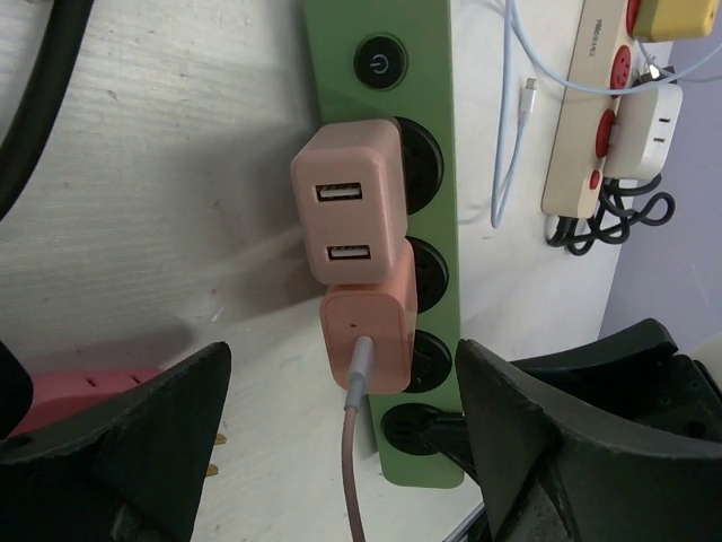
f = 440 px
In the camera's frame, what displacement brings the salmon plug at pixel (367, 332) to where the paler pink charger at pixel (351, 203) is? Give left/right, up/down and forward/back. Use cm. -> left 0.4, then up 3.8, then back 1.8
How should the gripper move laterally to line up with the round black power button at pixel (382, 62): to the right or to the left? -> right
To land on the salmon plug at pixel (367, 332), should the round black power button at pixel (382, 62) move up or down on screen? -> down
